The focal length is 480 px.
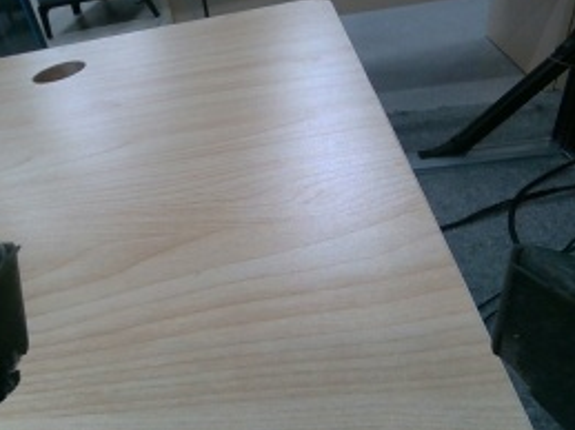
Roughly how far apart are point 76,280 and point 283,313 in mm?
90

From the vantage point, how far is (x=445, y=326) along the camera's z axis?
0.524ft

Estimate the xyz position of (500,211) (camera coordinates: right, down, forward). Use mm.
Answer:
(481, -6, 1182)

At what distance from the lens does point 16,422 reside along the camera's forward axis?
142mm

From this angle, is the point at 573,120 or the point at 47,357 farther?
the point at 573,120

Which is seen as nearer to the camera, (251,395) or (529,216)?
(251,395)

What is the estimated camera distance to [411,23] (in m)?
2.247

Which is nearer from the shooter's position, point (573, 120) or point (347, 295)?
point (347, 295)

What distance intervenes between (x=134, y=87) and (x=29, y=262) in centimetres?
19.5

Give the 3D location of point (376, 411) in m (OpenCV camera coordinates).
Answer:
(0.025, 0.055, 0.138)

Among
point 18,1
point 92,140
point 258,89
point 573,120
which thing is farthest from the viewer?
point 18,1

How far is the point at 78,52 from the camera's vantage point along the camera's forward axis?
45.9 centimetres

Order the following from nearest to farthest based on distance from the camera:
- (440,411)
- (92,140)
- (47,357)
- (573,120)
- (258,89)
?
(440,411) → (47,357) → (92,140) → (258,89) → (573,120)

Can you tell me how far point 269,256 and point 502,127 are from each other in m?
1.393

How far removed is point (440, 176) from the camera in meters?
1.314

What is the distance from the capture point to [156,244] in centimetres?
20.6

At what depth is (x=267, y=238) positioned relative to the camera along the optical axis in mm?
203

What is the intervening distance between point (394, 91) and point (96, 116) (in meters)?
1.538

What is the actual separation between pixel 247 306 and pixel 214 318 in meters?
0.013

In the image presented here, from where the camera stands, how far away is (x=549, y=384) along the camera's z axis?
0.270 ft

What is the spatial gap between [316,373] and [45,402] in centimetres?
8.9

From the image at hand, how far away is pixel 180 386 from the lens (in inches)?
5.86

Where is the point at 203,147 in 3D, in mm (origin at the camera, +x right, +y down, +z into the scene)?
(-48, -38, 272)
